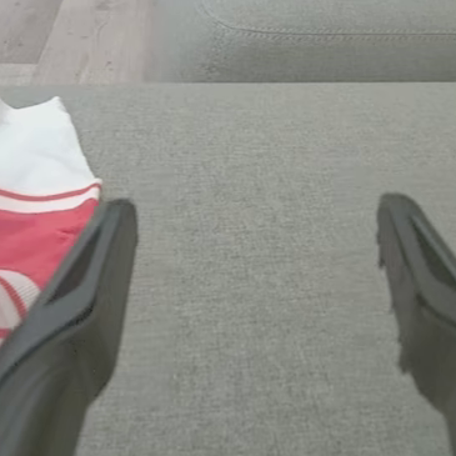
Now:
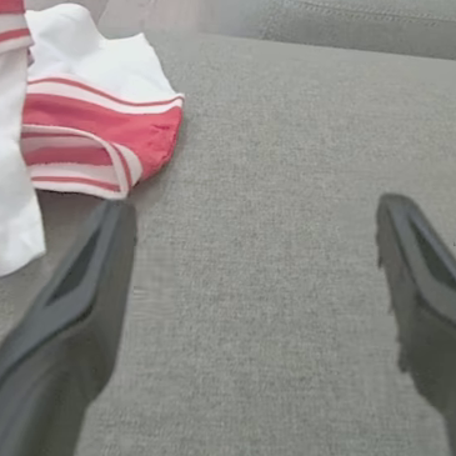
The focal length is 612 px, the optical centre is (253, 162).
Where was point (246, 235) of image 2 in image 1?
[184, 371]
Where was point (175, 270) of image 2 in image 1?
[93, 440]
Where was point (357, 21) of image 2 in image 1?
[306, 45]
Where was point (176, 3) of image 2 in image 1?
[121, 31]
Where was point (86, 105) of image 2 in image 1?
out of view
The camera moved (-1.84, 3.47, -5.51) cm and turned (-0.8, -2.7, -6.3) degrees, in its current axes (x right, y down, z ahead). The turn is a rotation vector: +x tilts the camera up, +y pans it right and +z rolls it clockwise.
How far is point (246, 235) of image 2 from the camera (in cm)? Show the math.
Match in image 1: (184, 371)
Lens distortion: small
Without the rotation = (184, 371) rotated by (0.8, 2.7, 6.3) degrees = (191, 353)
Parallax in y = 353 − 235 = 118 px
Pixels from centre = 353 − 162 = 191 px
Depth = (focal length × move down − pixels from centre × move ahead) ÷ parallax = (612 × 3.47 − 191 × (-5.51)) ÷ 118 = (2123.64 − (-1052.41)) ÷ 118 = 3176.05 ÷ 118 = 26.9 cm
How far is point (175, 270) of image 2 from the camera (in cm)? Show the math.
Match in image 1: (93, 440)
Lens distortion: small
Without the rotation = (93, 440) rotated by (0.8, 2.7, 6.3) degrees = (96, 409)
Parallax in y = 409 − 270 = 139 px
Pixels from centre = 409 − 162 = 247 px
Depth = (focal length × move down − pixels from centre × move ahead) ÷ parallax = (612 × 3.47 − 247 × (-5.51)) ÷ 139 = (2123.64 − (-1360.97)) ÷ 139 = 3484.61 ÷ 139 = 25.1 cm
